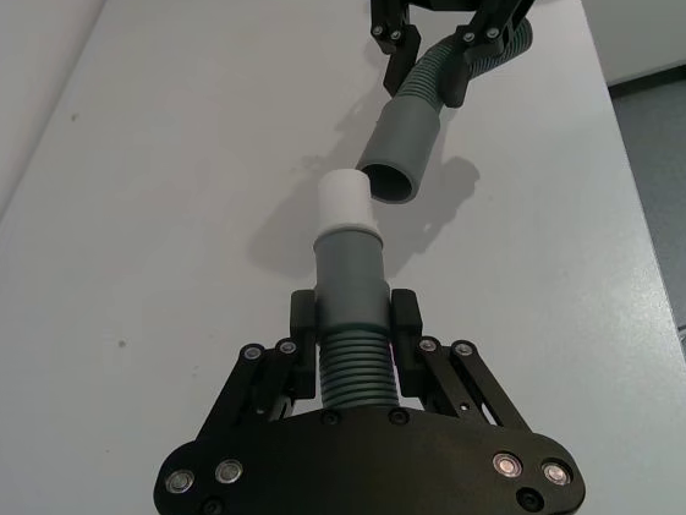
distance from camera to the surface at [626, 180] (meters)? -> I'd say 0.282 meters.
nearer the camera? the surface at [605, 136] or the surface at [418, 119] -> Pretty sure it's the surface at [418, 119].
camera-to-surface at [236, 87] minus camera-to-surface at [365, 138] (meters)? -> Roughly 0.090 meters.
